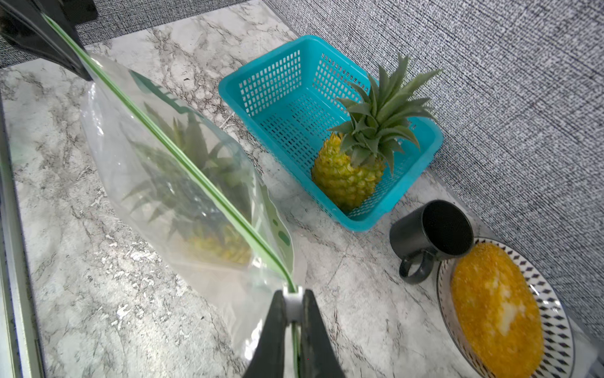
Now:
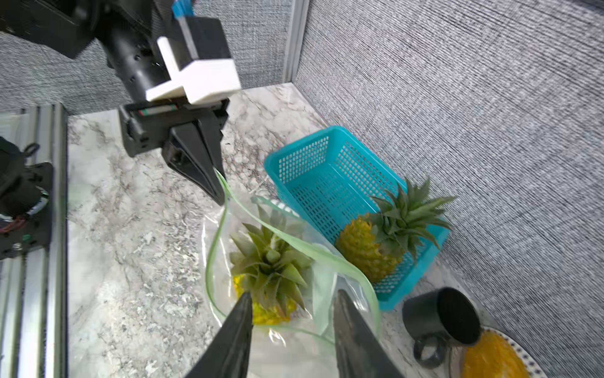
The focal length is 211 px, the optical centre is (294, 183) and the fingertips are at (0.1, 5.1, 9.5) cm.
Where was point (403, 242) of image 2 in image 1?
[373, 145]
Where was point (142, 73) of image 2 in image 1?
out of view
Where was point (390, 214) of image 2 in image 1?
[355, 109]
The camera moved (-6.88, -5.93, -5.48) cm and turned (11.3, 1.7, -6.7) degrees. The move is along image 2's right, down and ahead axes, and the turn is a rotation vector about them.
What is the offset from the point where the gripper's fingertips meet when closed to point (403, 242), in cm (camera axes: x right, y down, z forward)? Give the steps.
Same point in image 1: (373, 145)
Lens distortion: small, but non-square pixels can throw off triangulation
Estimated depth ~ 29.5 cm
Right of the camera ~ 15.2 cm
Down from the camera ~ 7.6 cm
Offset = (right, down, depth) - fingertips = (15.2, 7.6, 29.5) - (0.1, 5.1, 9.5) = (15.1, 2.5, 20.0) cm
Between the fingers? no
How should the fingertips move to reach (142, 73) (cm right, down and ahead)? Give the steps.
Same point in image 1: out of view, so can't triangulate
Estimated depth ~ 20.5 cm
Right of the camera ~ -14.7 cm
Down from the camera ~ -9.9 cm
Offset = (right, down, depth) - fingertips = (-14.7, -9.9, 20.5) - (0.1, 5.1, 9.5) = (-14.8, -15.0, 11.0) cm
Between the fingers? no
